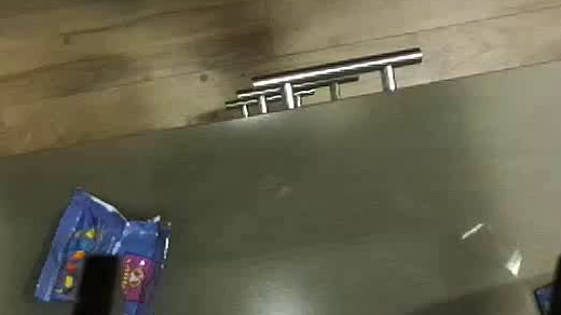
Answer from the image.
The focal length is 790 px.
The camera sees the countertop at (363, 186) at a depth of 475 millimetres.
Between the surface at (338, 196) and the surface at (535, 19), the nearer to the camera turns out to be the surface at (338, 196).
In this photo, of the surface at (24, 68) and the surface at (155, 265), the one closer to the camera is the surface at (155, 265).
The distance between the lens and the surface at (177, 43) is 1344 millimetres.
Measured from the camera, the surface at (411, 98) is 476 millimetres away.
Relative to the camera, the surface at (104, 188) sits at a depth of 461 millimetres.
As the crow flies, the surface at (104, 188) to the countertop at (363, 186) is 153 millimetres.
